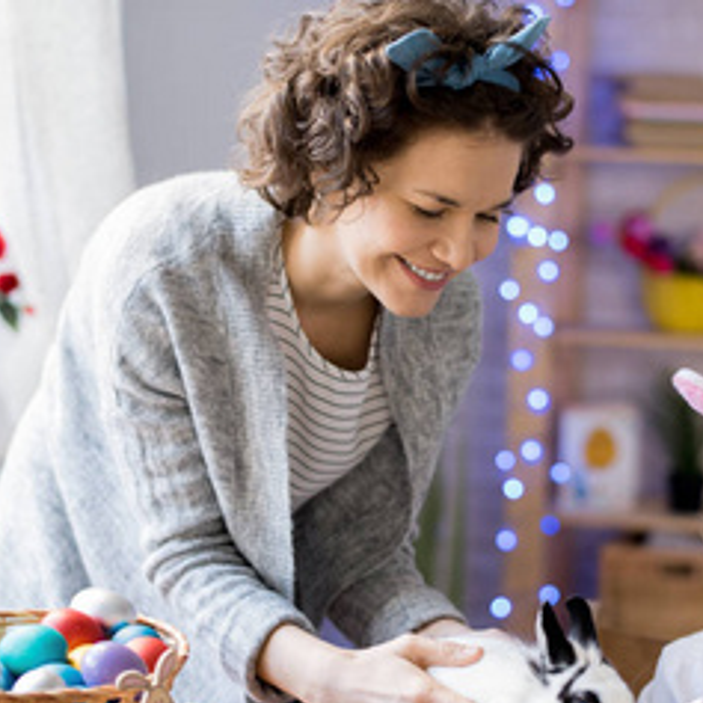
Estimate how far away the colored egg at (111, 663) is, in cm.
136.0
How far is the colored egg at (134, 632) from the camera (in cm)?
148.8
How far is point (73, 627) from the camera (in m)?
1.48
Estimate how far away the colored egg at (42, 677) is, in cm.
129.3
